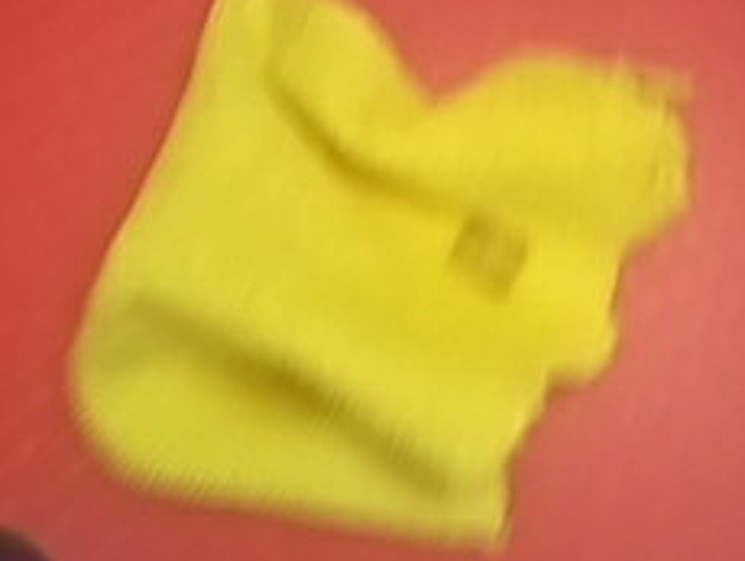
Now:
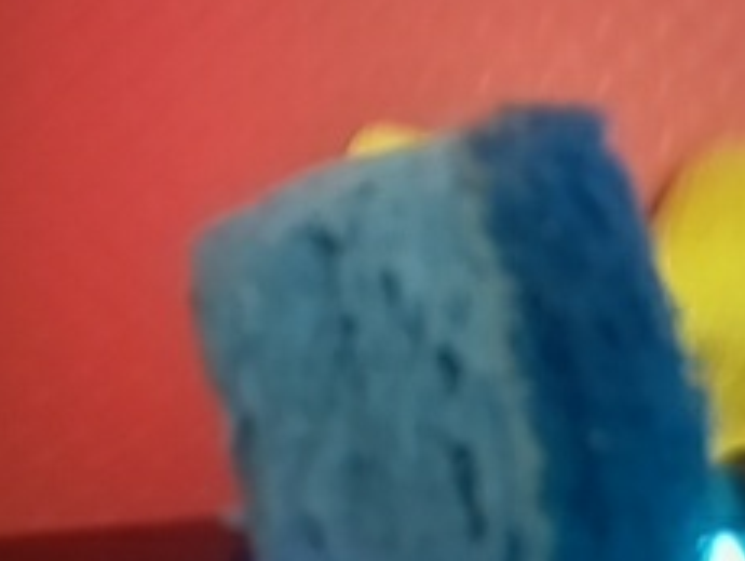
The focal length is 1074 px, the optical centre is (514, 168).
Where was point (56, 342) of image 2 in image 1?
out of view
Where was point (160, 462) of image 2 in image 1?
out of view
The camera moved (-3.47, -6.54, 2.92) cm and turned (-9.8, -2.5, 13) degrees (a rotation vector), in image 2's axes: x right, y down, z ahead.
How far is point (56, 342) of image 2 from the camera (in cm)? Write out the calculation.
In image 1: out of view, so can't triangulate
Depth ≈ 21.3 cm
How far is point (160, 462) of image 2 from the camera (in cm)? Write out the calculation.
In image 1: out of view, so can't triangulate
Depth ≈ 21.3 cm
